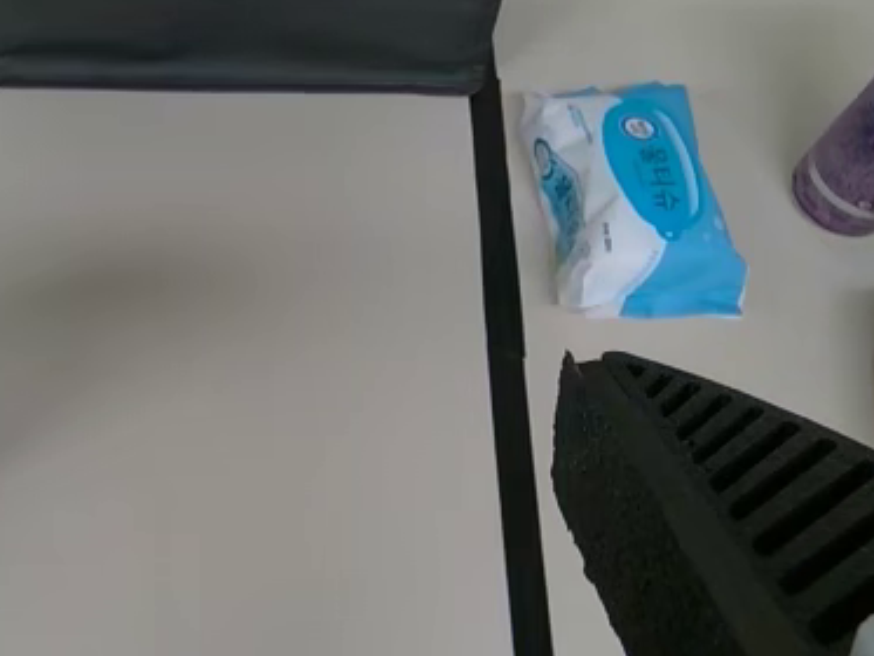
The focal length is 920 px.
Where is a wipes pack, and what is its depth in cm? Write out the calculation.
Pixel: (645, 251)
Edge pixels: (611, 95), (660, 317)
Size in pixels = sqrt((660 - 611)^2 + (317 - 95)^2) = 227 px
True size ≈ 11.7 cm
Depth = focal length * true size / size in pixels = 920 * 11.7 / 227 = 47.4 cm
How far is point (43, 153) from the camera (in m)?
0.52
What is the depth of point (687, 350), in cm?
47.3
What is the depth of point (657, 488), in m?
0.09
